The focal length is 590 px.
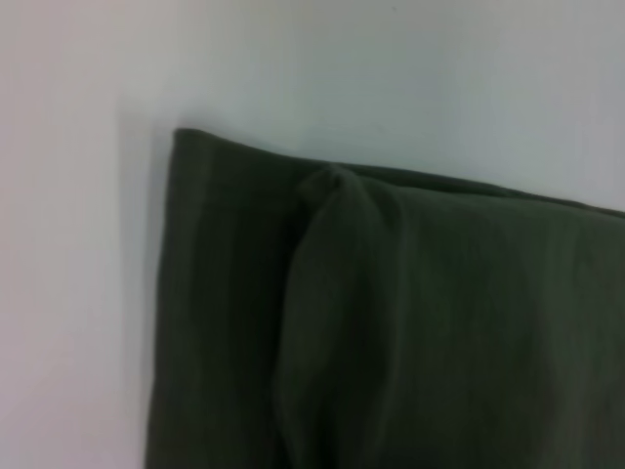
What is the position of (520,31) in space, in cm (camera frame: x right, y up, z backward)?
(9.5, 9.1, -26.5)

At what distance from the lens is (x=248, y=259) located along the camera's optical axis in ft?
0.585

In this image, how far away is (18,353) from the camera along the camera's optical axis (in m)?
0.142

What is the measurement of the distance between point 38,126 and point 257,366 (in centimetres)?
8.9

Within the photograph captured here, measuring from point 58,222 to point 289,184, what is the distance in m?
0.070

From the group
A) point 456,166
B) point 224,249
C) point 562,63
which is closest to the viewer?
point 224,249

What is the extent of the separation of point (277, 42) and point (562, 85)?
157 mm

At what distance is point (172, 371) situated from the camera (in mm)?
162

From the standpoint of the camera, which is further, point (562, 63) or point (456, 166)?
point (562, 63)

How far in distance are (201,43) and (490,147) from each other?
13.0cm

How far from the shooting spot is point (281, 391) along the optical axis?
18.0 centimetres

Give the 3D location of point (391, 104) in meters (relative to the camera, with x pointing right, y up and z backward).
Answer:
(0.031, 0.049, -0.218)

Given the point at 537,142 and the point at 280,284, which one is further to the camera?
the point at 537,142

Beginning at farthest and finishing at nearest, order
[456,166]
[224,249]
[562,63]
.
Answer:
[562,63] → [456,166] → [224,249]

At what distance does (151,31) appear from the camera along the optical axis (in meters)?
0.169

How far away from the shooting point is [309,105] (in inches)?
7.76

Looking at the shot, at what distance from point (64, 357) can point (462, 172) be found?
0.526 ft

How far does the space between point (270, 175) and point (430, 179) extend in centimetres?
6.8

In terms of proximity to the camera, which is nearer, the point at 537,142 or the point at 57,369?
the point at 57,369

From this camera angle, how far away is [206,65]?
177mm

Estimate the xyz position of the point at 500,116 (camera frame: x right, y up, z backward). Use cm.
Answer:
(8.2, 5.1, -25.2)

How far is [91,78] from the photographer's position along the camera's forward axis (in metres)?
0.158

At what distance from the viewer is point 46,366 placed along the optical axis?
0.145 meters
